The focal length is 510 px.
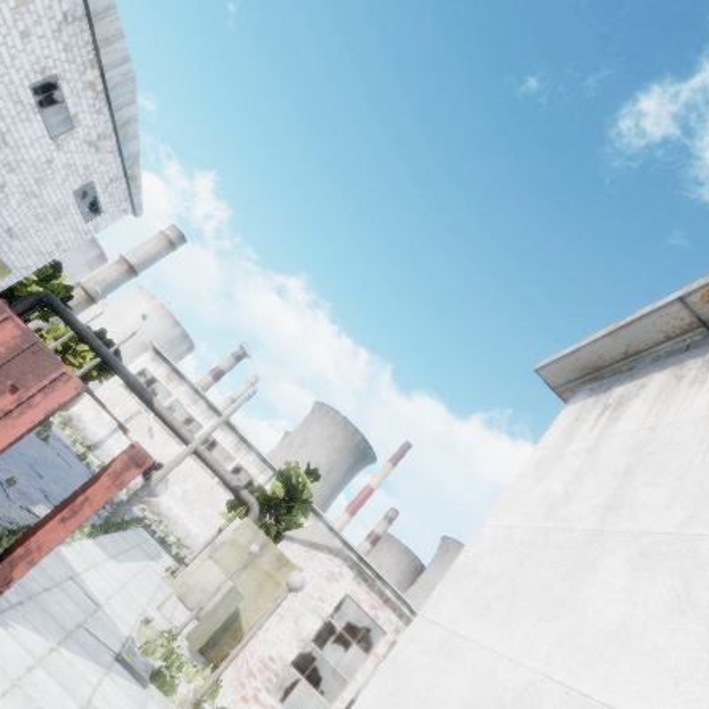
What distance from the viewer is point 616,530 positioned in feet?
14.5

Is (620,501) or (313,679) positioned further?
(313,679)

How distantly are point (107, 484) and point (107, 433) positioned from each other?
40.2 meters

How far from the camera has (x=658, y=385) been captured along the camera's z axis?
5783 mm

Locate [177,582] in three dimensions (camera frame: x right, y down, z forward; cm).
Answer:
(-761, 990, 2308)

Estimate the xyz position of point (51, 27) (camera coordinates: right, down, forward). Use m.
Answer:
(-9.69, -10.58, 16.83)

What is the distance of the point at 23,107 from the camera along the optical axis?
60.6 ft

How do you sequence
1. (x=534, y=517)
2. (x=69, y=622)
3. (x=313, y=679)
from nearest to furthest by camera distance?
1. (x=534, y=517)
2. (x=69, y=622)
3. (x=313, y=679)

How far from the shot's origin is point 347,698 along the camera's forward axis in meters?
14.5

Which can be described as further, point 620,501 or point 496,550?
point 496,550

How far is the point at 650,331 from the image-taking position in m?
6.23

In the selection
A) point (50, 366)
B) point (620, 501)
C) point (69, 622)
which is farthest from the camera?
point (69, 622)

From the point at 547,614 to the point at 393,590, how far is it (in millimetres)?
48427

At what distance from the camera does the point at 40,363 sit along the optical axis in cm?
985

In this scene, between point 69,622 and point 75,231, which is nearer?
point 69,622

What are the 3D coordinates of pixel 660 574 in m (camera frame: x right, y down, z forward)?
(2.27, 1.62, 3.65)

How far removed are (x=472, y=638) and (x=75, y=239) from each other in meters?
28.2

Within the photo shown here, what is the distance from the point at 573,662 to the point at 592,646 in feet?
0.61

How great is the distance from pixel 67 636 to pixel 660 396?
430 inches

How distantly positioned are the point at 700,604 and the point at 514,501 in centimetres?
327

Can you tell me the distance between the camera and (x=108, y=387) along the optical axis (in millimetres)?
47037

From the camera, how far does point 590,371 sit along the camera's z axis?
7.30m

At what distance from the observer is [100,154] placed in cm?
2329
